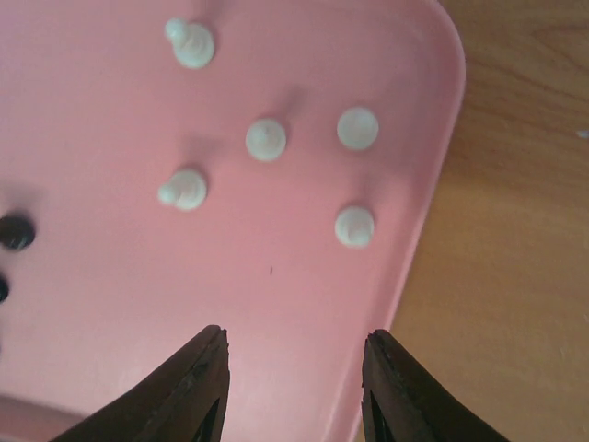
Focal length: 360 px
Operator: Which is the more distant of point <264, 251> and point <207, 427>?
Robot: point <264, 251>
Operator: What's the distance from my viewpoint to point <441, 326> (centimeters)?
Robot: 16
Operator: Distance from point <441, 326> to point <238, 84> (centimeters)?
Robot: 13
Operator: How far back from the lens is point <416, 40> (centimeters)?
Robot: 14
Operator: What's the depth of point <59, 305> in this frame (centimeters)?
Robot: 16
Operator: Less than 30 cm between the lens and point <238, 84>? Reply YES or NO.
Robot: YES
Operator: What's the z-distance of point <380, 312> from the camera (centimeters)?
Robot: 15
